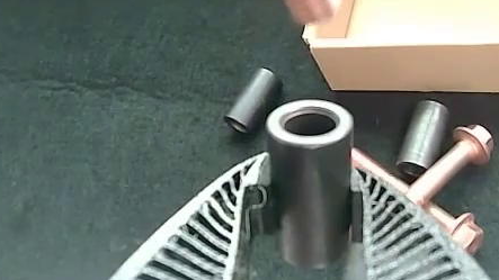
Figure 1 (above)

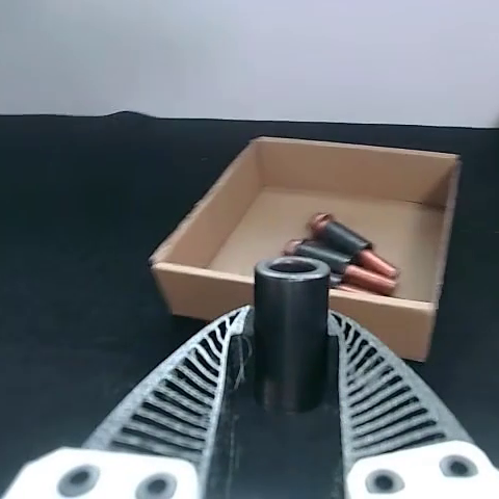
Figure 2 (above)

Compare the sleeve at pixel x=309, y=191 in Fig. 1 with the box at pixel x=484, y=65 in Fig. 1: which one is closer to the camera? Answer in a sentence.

It looks like the sleeve is nearer.

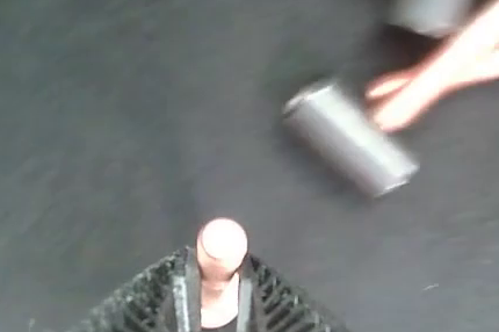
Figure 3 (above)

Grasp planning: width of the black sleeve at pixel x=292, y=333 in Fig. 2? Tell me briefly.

About 18mm, judging by the image.

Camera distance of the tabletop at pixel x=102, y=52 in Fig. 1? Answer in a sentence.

I'd say 384mm.

